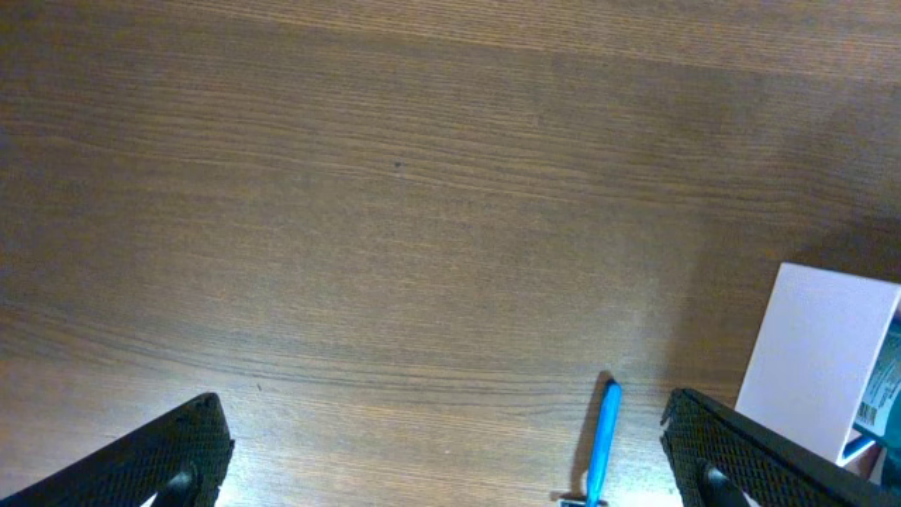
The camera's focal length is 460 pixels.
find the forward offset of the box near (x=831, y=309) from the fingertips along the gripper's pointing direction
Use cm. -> 16.5 cm.
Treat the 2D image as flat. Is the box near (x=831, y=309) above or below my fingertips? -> Above.
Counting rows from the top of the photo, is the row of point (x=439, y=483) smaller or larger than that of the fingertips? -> Larger.
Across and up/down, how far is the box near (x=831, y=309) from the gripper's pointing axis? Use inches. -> Right: 9.2 in and down: 3.2 in.
